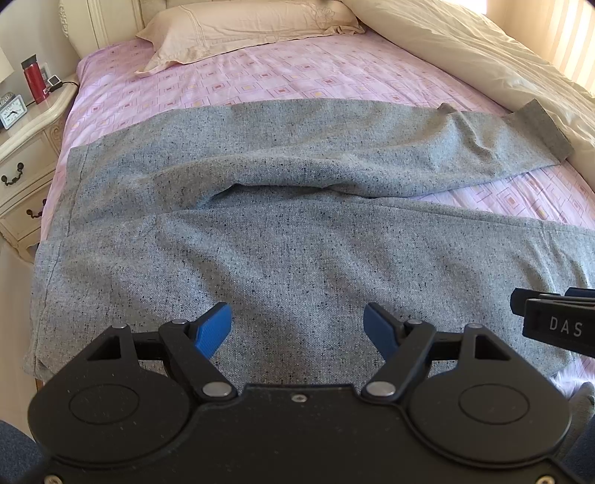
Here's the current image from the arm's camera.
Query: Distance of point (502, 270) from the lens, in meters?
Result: 0.207 meters
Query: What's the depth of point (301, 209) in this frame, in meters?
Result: 0.232 meters
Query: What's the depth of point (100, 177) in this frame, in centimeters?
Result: 24.4 centimeters
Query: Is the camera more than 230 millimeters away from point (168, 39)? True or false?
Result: true
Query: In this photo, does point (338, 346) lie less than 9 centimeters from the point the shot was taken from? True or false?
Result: false
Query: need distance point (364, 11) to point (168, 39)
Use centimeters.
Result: 54.6 centimeters
